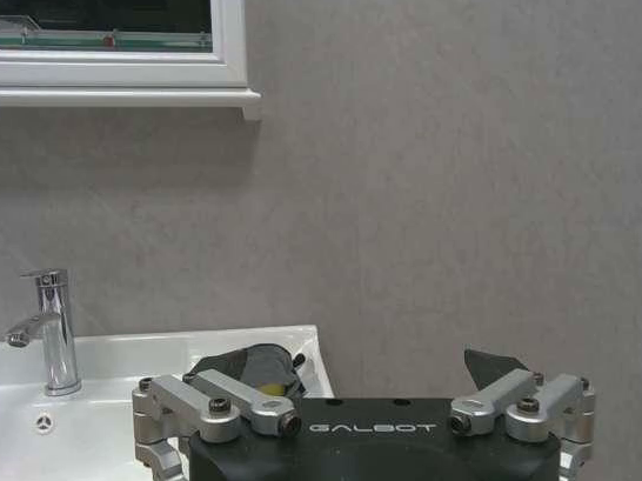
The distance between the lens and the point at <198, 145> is 0.795 metres.
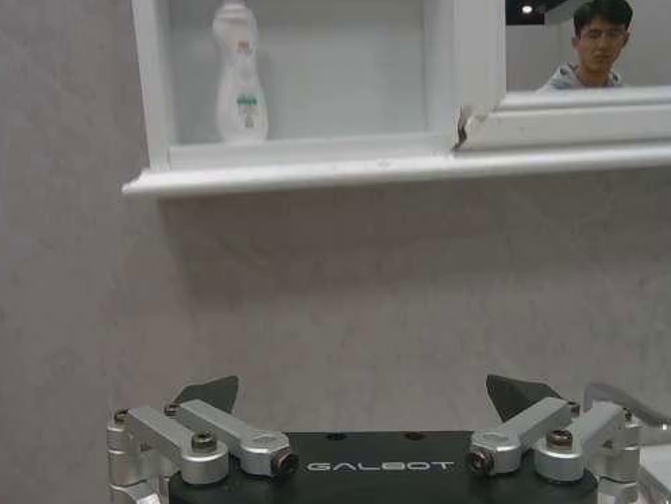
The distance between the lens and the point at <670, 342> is 0.665 metres.
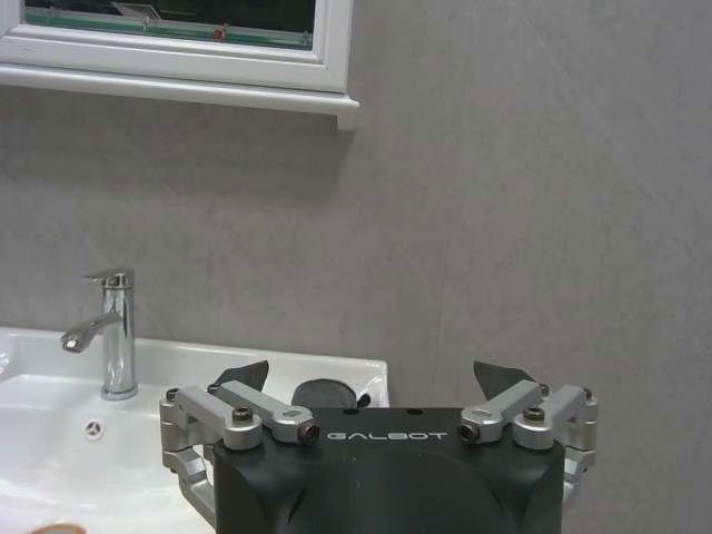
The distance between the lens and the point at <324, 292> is 0.707 metres.
